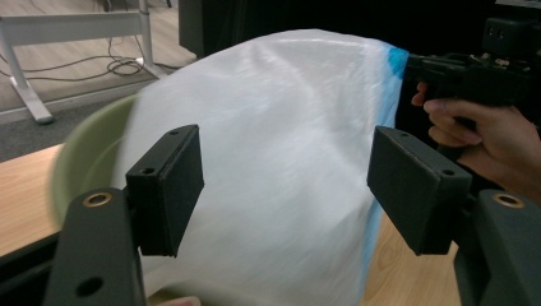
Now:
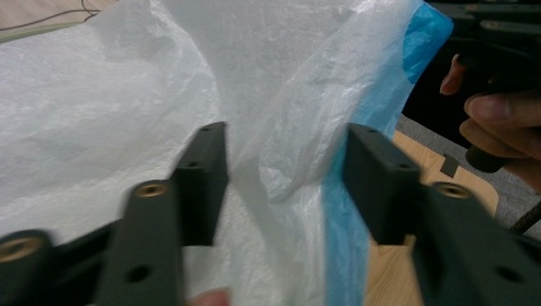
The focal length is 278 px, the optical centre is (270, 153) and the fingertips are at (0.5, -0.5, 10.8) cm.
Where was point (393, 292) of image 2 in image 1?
[391, 300]
